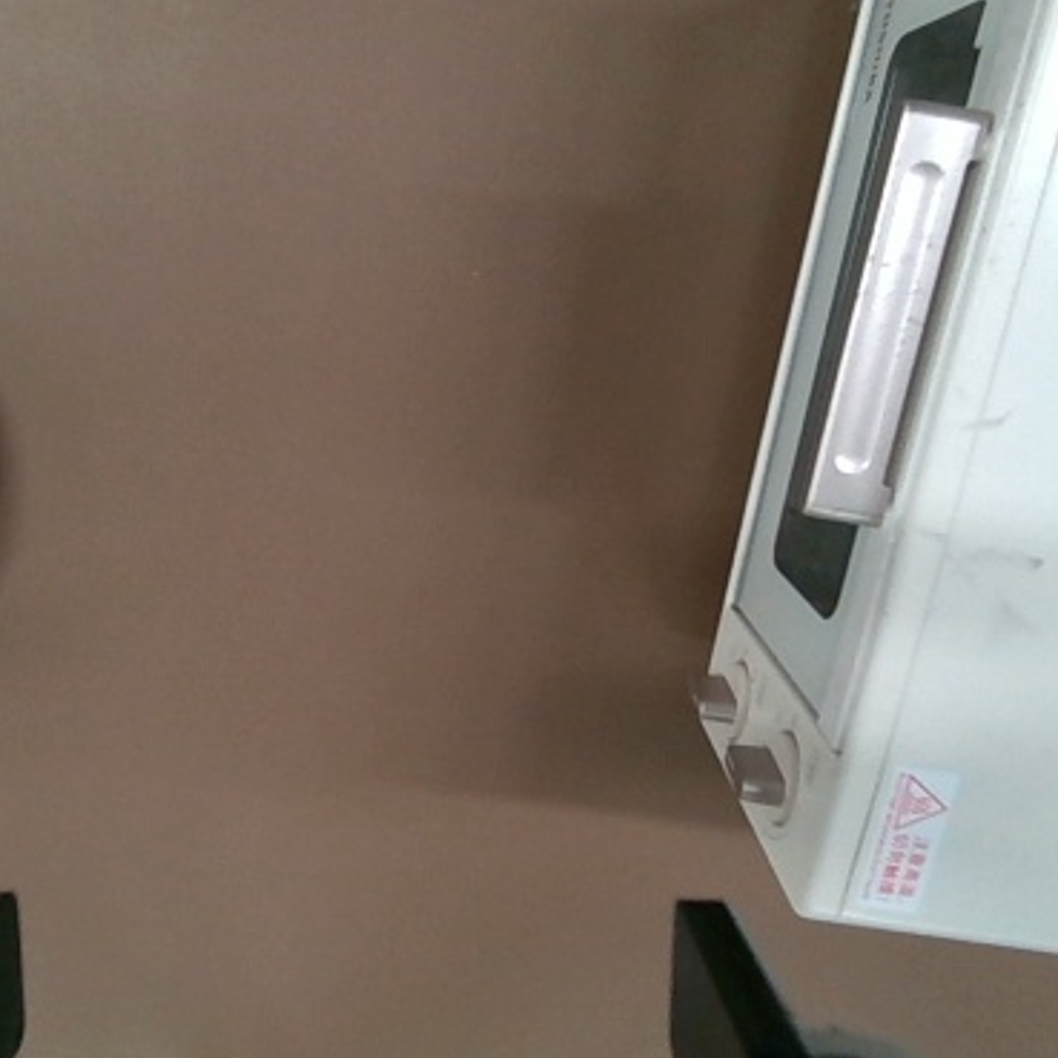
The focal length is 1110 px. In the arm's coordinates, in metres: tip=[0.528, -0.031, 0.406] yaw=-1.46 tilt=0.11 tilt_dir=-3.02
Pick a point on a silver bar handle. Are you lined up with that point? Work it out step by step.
Silver bar handle: at (893, 305)
Going straight down, the gripper lands at: (419, 432)
Offset right in the image ≈ 0.157 m
Offset up in the image ≈ 0.069 m
Image right, in the arm's axes = (cos(yaw), sin(yaw)) = (cos(-1.46), sin(-1.46)) = (0.111, -0.994)
Image up, in the arm's axes = (-sin(yaw), cos(yaw)) = (0.994, 0.111)
Move = offset right × image right + offset up × image up = 0.157 × (0.111, -0.994) + 0.069 × (0.994, 0.111) = (0.086, -0.148) m
Goal = tip + move = (0.528, -0.031) + (0.086, -0.148) = (0.614, -0.179) m
Length of the move = √(0.086² + (-0.148)²) = 0.171 m
Lined up (within 0.02 m)? 0.171 ≥ 0.02, so no
